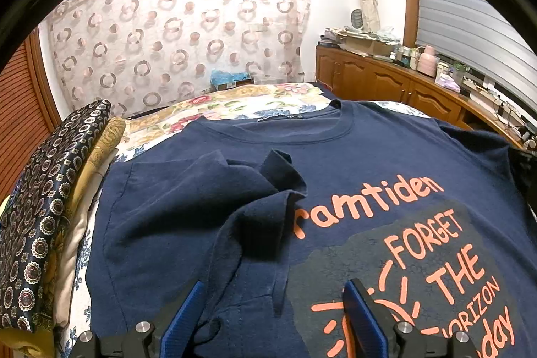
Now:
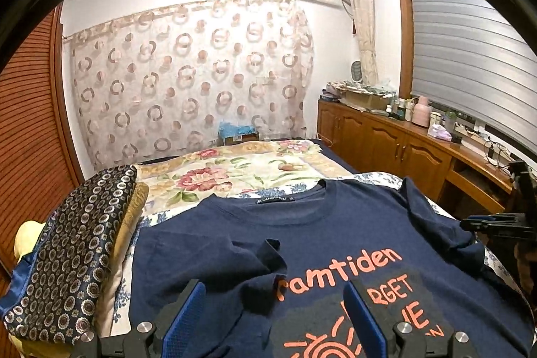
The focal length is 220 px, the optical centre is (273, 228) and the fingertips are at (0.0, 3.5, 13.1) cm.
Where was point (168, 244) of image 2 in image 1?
[142, 177]
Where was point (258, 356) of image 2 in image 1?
[270, 330]
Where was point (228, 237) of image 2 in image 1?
[217, 152]
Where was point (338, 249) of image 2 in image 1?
[368, 172]
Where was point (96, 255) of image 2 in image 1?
[47, 202]
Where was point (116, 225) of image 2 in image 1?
[77, 163]
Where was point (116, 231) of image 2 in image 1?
[77, 170]
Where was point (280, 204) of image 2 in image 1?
[286, 121]
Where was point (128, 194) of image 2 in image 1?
[96, 128]
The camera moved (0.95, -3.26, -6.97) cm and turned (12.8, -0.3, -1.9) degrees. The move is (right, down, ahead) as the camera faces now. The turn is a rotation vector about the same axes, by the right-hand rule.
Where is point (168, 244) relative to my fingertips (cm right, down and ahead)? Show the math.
Match in image 1: (142, 177)
Lens distortion: too large to triangulate
Depth: about 25.7 cm
Right of the camera: about -13.4 cm
Down from the camera: about 2.1 cm
Offset = (right, down, depth) - fingertips = (-13.4, 2.1, 25.7) - (0.0, 3.5, 13.1) = (-13.4, -1.4, 12.6) cm
Between the fingers? no
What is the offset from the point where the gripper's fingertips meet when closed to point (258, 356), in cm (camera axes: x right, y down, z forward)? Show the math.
Match in image 1: (270, 330)
Lens distortion: too large to triangulate
Depth: about 15.1 cm
Right of the camera: about -1.2 cm
Down from the camera: about 10.1 cm
Offset = (right, down, depth) - fingertips = (-1.2, 10.1, 15.1) - (0.0, 3.5, 13.1) = (-1.2, 6.6, 2.0) cm
Between the fingers? no
